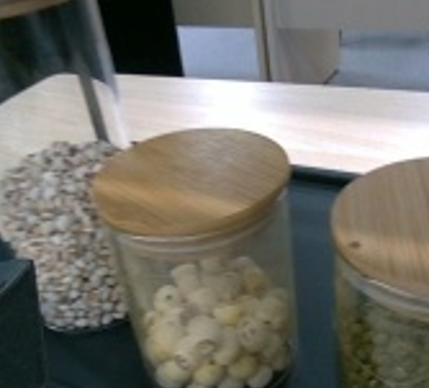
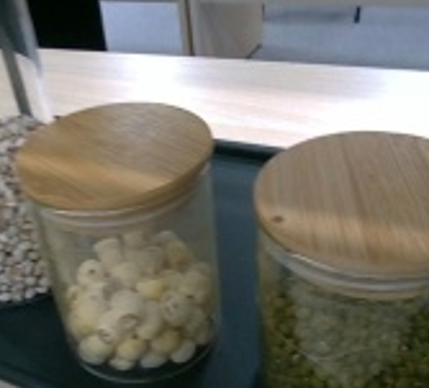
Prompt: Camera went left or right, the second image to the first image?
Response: Left

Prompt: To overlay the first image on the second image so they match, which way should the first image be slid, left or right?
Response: Left

